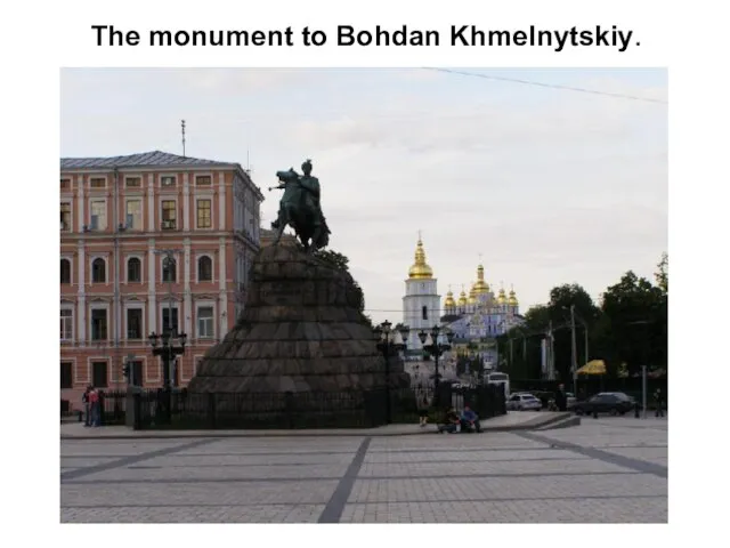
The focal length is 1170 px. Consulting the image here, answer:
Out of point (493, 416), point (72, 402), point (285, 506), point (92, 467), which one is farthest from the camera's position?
point (72, 402)

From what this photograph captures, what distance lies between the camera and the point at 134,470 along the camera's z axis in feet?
65.3

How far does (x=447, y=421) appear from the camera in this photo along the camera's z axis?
30906mm

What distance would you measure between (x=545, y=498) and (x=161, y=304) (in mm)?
52490

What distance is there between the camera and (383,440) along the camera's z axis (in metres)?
28.3

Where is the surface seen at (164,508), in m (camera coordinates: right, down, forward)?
(-2.37, 2.77, 13.85)

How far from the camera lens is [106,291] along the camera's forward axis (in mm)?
64688

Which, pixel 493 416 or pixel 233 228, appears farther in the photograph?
pixel 233 228

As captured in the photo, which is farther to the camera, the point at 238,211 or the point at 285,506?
the point at 238,211

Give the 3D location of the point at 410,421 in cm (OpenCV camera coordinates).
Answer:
(134, 440, 3488)

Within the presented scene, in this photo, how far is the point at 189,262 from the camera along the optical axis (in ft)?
215

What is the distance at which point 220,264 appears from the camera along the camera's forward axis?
215 feet

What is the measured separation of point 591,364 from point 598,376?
3.87 meters

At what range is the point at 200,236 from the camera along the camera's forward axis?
65.4 meters

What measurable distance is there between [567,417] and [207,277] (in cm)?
3144

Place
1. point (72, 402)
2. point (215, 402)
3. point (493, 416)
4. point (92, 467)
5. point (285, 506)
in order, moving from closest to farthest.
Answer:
point (285, 506) → point (92, 467) → point (215, 402) → point (493, 416) → point (72, 402)

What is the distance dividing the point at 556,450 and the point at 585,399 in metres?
38.2

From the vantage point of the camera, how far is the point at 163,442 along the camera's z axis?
95.1 feet

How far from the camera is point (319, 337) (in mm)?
33219

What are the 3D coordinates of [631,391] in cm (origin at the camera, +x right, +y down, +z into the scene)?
(1547, 679, 6800)

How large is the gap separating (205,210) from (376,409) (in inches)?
1384

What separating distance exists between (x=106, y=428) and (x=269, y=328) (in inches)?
249
